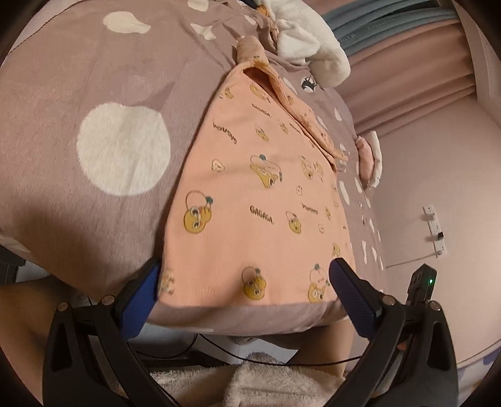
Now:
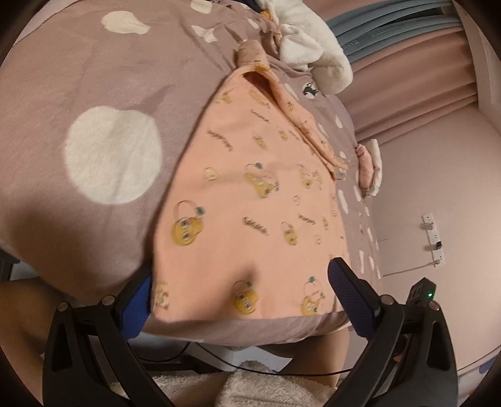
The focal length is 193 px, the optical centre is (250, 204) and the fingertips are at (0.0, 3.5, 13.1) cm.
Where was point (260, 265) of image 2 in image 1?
[266, 252]
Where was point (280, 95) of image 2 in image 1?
[279, 89]
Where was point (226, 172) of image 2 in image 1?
[232, 163]
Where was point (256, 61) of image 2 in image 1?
[255, 57]
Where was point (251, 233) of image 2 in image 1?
[258, 222]
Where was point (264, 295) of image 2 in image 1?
[271, 282]
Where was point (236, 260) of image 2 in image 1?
[244, 247]
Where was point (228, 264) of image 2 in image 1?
[236, 251]
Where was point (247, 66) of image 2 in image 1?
[246, 62]
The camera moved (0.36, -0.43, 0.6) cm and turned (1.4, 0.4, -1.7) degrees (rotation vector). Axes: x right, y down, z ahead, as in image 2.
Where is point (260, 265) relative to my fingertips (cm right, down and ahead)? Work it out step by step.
Match in image 1: (266, 252)
Lens distortion: small
With the camera's turn undone = (266, 252) rotated by (-1.4, -0.4, 1.7) degrees = (263, 257)
Disparity in y = 257 - 265 = -8 px, too small to triangulate
Depth ~ 14.3 cm
Right of the camera = (x - centre x) * depth / focal length = (260 - 250) * 14.3 / 193 = 0.7 cm
Down from the camera = (y - centre y) * depth / focal length = (265 - 204) * 14.3 / 193 = 4.5 cm
From the fingertips = (right, down, depth) - fingertips = (0.7, 4.5, 14.3) - (0.0, 3.5, 13.1) = (0.7, 1.0, 1.2) cm
Would closing now pinch that exact spot? maybe
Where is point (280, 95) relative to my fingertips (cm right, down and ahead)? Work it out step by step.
Match in image 1: (279, 89)
Lens distortion: too large to triangulate
Depth ~ 26.2 cm
Right of the camera ~ 4.6 cm
Down from the camera ~ -16.9 cm
From the fingertips = (right, down, depth) - fingertips = (4.6, -16.9, 26.2) - (0.0, 3.5, 13.1) = (4.6, -20.4, 13.1) cm
Would closing now pinch that exact spot? no
